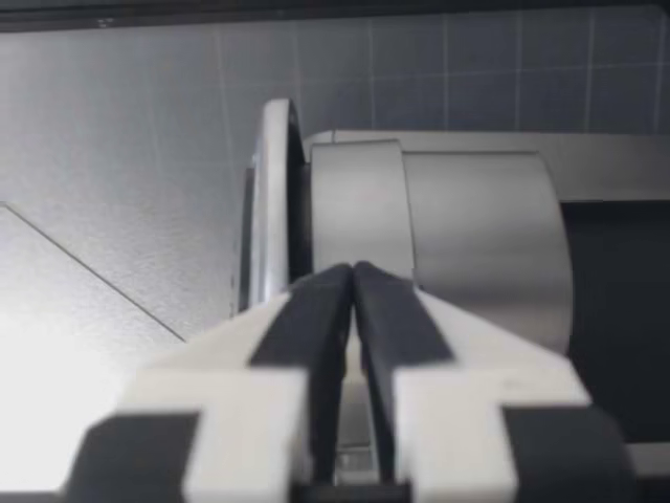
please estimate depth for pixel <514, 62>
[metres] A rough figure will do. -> around 0.43 metres
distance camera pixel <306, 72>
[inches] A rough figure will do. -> around 17 inches
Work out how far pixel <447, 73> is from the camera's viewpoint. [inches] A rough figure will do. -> around 17 inches
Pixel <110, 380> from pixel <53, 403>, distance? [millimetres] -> around 54 millimetres
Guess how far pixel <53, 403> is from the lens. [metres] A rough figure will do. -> around 0.53 metres
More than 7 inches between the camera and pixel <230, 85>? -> yes
